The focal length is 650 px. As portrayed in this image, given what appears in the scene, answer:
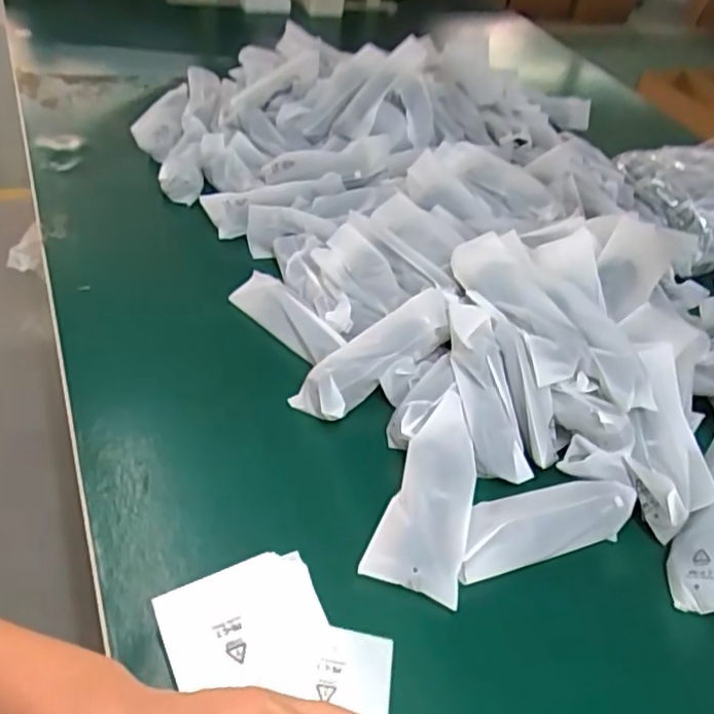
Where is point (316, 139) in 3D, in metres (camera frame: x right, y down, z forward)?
(-0.048, -0.259, 0.781)

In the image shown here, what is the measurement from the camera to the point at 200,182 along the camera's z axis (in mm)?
700

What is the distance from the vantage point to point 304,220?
0.663 metres

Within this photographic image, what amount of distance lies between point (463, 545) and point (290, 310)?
24.8 cm

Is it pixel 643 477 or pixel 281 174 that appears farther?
pixel 281 174

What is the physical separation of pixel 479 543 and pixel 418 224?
1.019ft

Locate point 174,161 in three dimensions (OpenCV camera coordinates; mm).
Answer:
(-201, -216, 727)

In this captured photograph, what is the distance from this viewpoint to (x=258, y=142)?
0.755 meters

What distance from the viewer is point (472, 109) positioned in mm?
811

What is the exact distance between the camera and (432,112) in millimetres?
771

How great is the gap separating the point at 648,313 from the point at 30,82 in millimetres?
806

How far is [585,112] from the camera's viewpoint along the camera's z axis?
3.299 feet

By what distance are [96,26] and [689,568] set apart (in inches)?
39.51

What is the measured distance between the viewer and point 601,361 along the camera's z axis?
500mm

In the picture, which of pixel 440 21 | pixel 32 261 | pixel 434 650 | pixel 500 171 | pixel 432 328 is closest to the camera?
pixel 434 650

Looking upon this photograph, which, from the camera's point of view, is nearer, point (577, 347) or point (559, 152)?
point (577, 347)

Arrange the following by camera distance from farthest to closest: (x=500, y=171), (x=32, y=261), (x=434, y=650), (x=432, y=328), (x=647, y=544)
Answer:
(x=32, y=261) → (x=500, y=171) → (x=432, y=328) → (x=647, y=544) → (x=434, y=650)

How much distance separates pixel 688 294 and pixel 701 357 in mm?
139

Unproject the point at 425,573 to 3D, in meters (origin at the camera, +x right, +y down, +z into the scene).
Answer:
(0.043, 0.137, 0.412)

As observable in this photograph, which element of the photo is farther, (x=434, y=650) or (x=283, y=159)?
(x=283, y=159)

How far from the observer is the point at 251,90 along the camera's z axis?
0.763 m

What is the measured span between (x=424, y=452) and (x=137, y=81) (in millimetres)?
690

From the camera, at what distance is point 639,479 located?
47.9 centimetres
